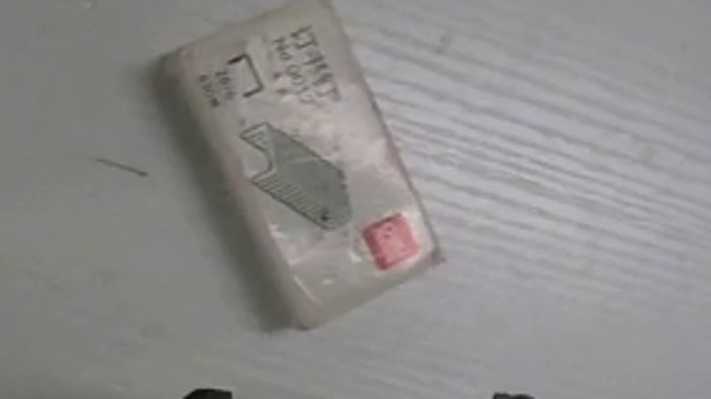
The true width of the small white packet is 3.1 cm.
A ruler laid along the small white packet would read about 5.3 cm.
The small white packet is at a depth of 17.3 cm.
